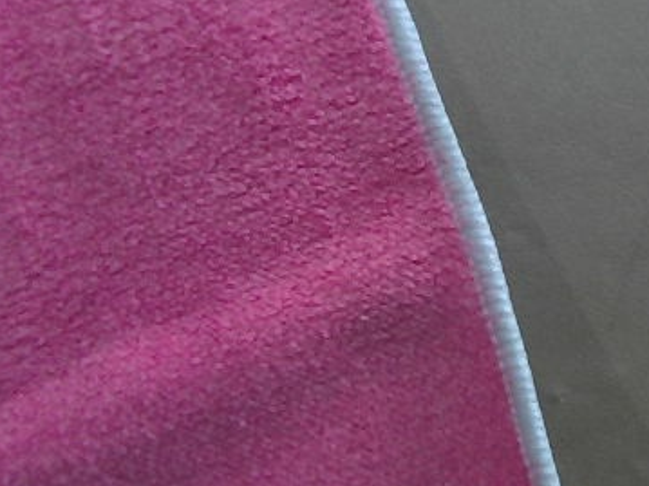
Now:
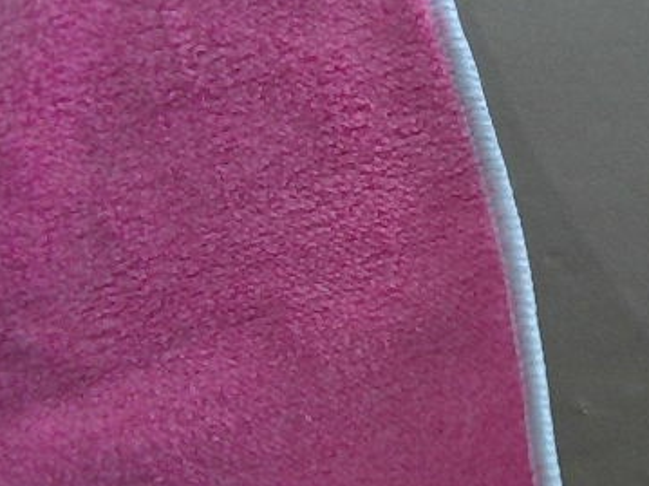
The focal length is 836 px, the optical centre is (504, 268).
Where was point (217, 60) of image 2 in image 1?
[133, 36]
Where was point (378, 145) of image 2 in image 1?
[312, 118]
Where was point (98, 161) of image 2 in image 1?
[6, 154]
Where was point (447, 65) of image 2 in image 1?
[384, 27]
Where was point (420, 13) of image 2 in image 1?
out of view
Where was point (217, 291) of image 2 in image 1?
[143, 289]
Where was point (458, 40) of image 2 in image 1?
[394, 0]
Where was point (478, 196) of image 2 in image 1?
[426, 168]
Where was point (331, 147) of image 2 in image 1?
[261, 123]
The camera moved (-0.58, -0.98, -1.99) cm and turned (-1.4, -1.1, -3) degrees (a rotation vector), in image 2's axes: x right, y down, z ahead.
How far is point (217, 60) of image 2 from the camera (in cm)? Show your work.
Match in image 1: (133, 36)
Lens distortion: small
Corrected for the turn = (133, 36) rotated by (1.4, 1.1, 3) degrees = (163, -3)
Shift in y = -3 - 60 = -63 px
Pixels from centre = -3 - 268 = -271 px
Depth = (focal length × move down - pixels from centre × move ahead) / shift = (836 × (-0.98) - (-271) × (-1.99)) / (-63) = (-819.28 - 539.29) / (-63) = -1358.57 / (-63) = 21.6 cm
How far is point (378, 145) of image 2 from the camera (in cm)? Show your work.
Match in image 1: (312, 118)
Lens distortion: small
Corrected for the turn = (312, 118) rotated by (1.4, 1.1, 3) degrees = (337, 88)
Shift in y = 88 - 145 = -57 px
Pixels from centre = 88 - 268 = -180 px
Depth = (focal length × move down - pixels from centre × move ahead) / shift = (836 × (-0.98) - (-180) × (-1.99)) / (-57) = (-819.28 - 358.2) / (-57) = -1177.48 / (-57) = 20.7 cm
